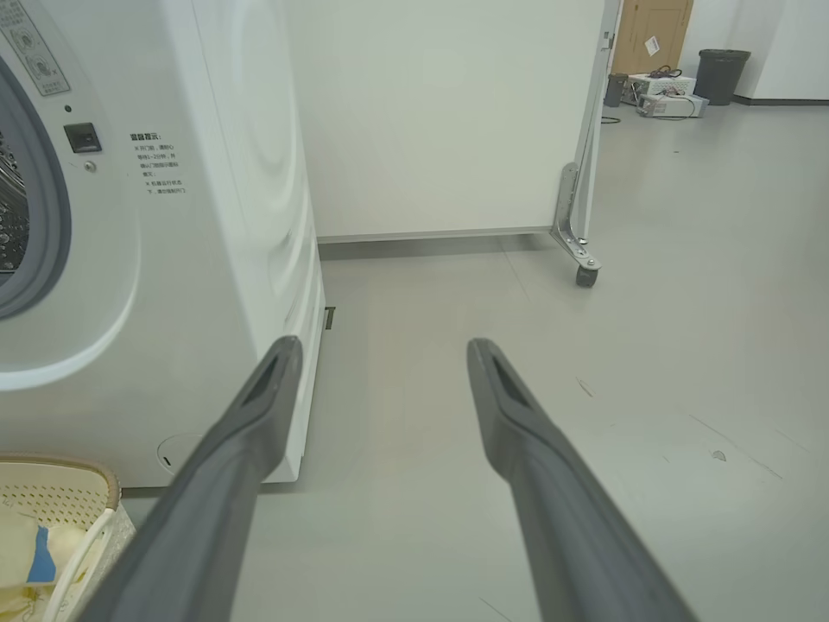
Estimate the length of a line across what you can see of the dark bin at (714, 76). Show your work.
True span ≈ 24.6 cm
Edges: (696, 74), (739, 79)
Span in the image = √((739 - 696)² + (79 - 74)²) = 43 px
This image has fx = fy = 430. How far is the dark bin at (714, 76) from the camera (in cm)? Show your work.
Distance = focal length · true span / span in the image = 430 · 24.6 / 43 = 246.0 cm
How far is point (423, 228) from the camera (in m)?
1.011
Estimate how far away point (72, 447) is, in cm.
49.1
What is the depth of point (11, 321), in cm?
40.6
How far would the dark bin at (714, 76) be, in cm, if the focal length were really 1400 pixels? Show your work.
Distance = focal length · true span / span in the image = 1400 · 24.6 / 43 = 800.9 cm
